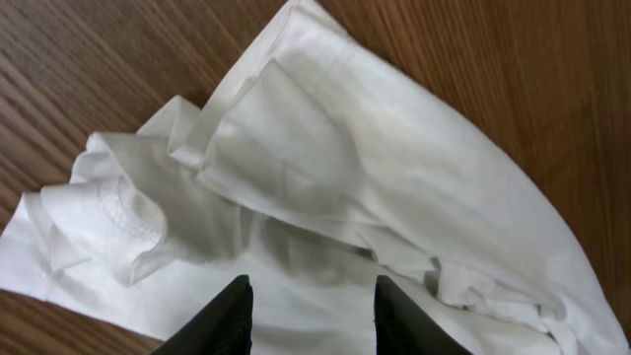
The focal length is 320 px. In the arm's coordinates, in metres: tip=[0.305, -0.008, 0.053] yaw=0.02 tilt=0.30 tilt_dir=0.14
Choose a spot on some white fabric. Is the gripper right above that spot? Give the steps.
White fabric: pixel (314, 186)
Spot straight below the gripper: (284, 221)
Offset right in the image ≈ 0.013 m
Offset up in the image ≈ 0.013 m
Image right, in the arm's axes = (cos(yaw), sin(yaw)) = (cos(0.02), sin(0.02)) = (1.000, 0.020)
Image up, in the arm's axes = (-sin(yaw), cos(yaw)) = (-0.020, 1.000)
Move = offset right · image right + offset up · image up = 0.013 · (1.000, 0.020) + 0.013 · (-0.020, 1.000) = (0.013, 0.013) m
New position = tip + move = (0.305, -0.008) + (0.013, 0.013) = (0.318, 0.005) m
Length of the move = √(0.013² + 0.013²) = 0.018 m
Lined up (within 0.02 m)? 0.018 < 0.02, so yes
